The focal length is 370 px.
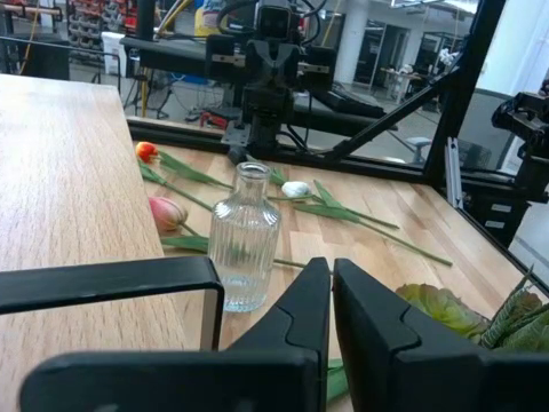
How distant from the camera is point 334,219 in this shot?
57.6 centimetres

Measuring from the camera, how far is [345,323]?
0.09 m

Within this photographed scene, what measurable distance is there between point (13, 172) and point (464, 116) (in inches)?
30.82

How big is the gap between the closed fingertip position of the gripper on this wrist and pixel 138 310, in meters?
0.06

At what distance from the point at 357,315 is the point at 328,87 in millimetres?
534

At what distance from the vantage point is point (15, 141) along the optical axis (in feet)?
0.66

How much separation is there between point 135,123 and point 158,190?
0.27 metres

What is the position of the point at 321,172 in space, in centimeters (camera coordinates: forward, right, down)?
(77.9, 10.1, -7.1)

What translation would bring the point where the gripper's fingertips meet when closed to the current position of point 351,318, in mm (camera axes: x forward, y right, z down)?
(-29, 0, 5)

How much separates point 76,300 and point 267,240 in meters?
0.26

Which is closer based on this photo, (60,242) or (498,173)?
(60,242)

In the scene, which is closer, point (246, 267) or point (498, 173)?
point (246, 267)

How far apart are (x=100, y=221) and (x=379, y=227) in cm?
49.6

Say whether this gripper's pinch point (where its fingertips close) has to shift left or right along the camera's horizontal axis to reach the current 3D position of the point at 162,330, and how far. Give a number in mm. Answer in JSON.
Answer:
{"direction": "left", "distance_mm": 49}

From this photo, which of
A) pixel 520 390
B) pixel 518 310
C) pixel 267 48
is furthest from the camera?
pixel 267 48

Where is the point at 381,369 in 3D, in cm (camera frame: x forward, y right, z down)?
(6.2, 1.8, 2.8)

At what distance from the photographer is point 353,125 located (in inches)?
37.10

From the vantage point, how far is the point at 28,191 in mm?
159

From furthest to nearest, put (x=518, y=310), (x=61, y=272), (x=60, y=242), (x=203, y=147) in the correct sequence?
(x=203, y=147)
(x=518, y=310)
(x=60, y=242)
(x=61, y=272)

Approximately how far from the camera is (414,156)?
33.98 inches

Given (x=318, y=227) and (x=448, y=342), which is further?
(x=318, y=227)

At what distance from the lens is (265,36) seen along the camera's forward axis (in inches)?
21.20

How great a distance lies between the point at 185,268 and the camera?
8.7 cm

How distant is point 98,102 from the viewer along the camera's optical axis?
29.7 cm

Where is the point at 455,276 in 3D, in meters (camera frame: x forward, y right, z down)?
(0.488, 0.248, 0.096)

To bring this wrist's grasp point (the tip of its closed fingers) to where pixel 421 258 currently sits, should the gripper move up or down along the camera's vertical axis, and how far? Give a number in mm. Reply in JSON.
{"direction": "down", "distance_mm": 54}

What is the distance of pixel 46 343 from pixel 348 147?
75.1 centimetres
